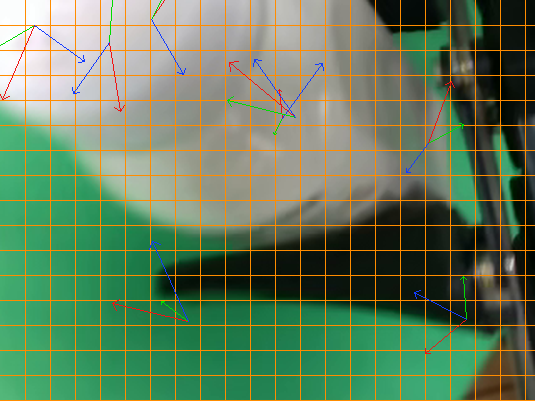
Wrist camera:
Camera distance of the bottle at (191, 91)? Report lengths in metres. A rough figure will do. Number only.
0.14
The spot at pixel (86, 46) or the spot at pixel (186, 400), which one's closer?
spot at pixel (86, 46)
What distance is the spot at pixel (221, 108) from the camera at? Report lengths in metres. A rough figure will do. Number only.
0.15
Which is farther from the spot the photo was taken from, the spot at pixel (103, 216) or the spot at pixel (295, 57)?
spot at pixel (103, 216)
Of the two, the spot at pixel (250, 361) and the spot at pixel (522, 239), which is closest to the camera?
spot at pixel (522, 239)
